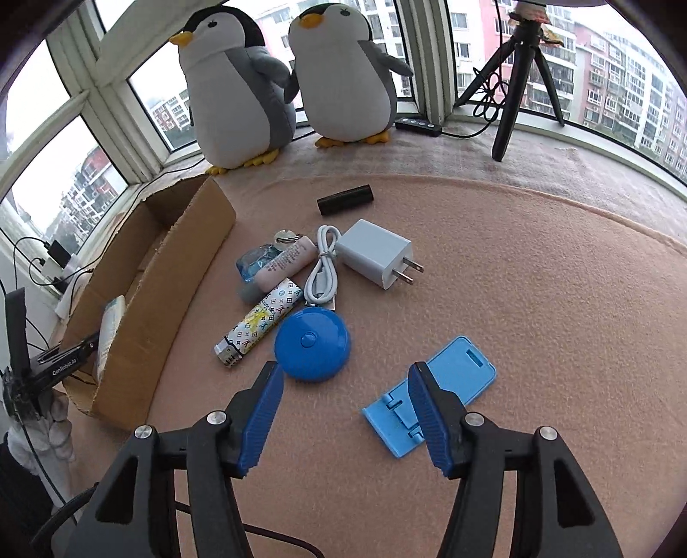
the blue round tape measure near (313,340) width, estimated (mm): 49
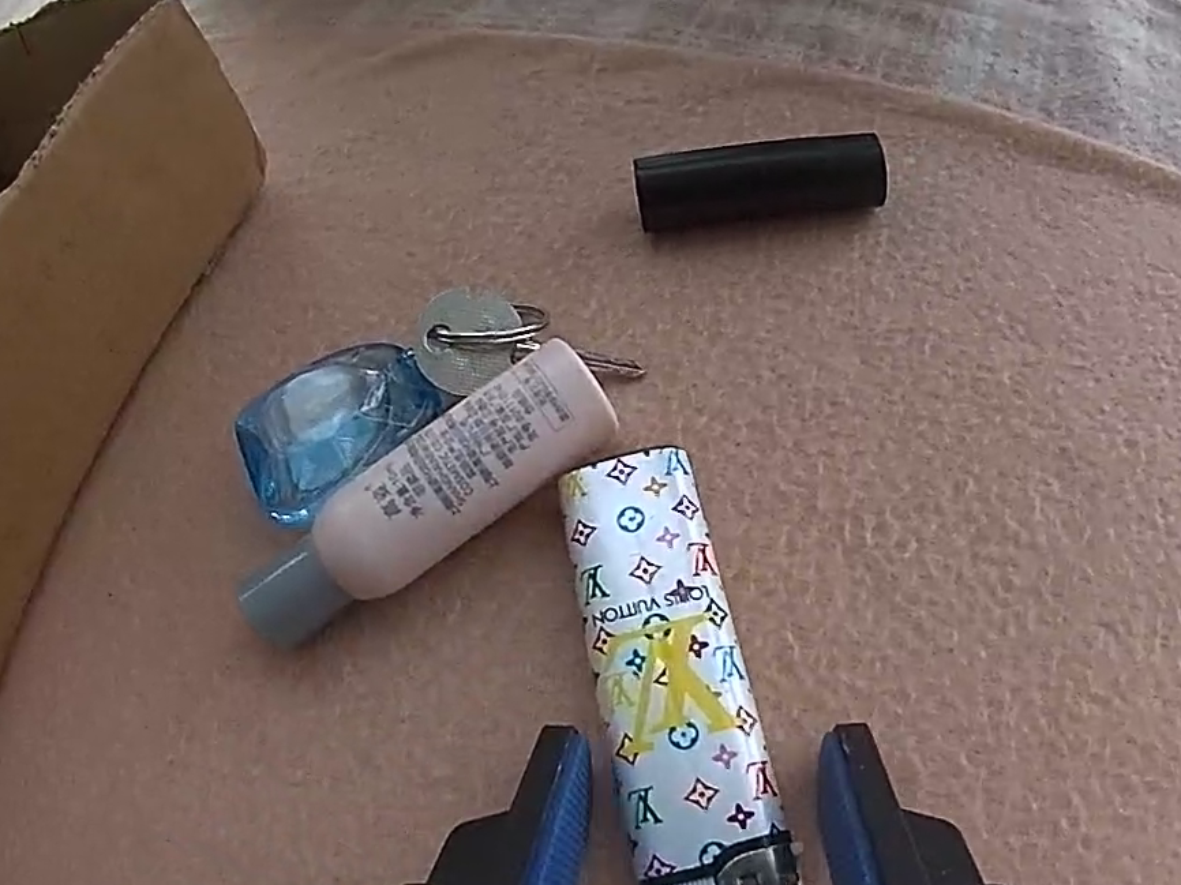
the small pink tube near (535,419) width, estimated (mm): 19
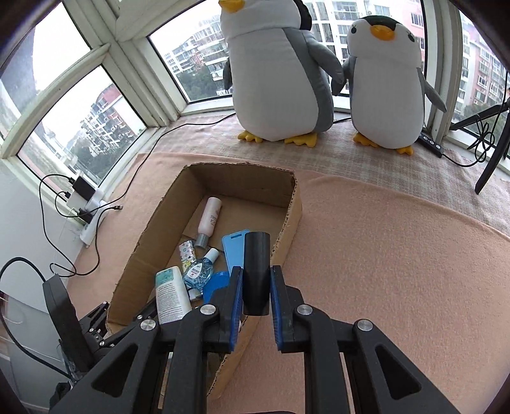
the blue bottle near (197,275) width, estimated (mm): 25
